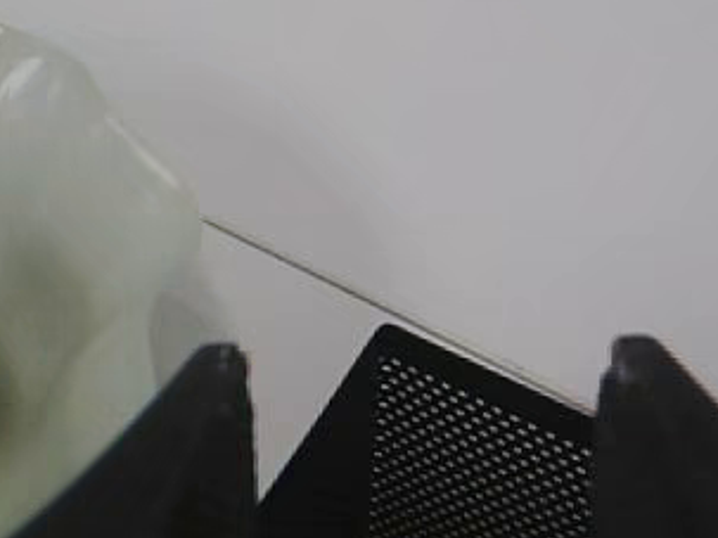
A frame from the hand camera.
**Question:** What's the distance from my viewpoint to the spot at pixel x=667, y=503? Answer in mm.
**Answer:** Around 95 mm

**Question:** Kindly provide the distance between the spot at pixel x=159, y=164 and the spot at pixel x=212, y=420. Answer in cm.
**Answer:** Around 21.0 cm

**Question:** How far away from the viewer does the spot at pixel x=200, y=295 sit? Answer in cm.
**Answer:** Around 34.4 cm

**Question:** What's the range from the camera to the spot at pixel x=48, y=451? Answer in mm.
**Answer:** Around 293 mm

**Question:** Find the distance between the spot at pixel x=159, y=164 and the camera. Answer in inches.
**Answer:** Around 12.0 in

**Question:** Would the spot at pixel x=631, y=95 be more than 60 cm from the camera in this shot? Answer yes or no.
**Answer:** No

